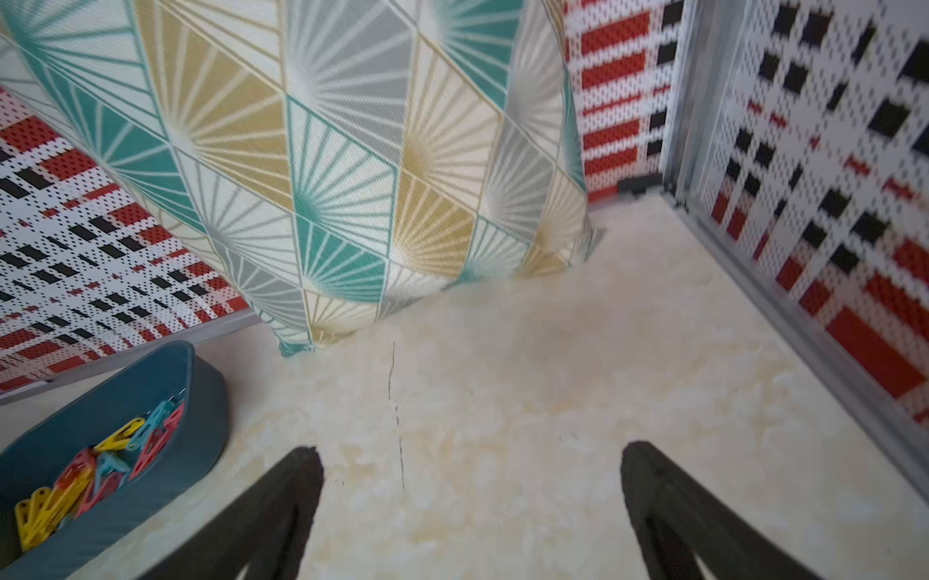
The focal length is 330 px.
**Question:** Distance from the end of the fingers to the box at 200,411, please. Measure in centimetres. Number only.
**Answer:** 38.5

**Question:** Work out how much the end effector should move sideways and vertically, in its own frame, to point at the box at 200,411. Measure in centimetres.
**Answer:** left by 28.5, down by 17.7

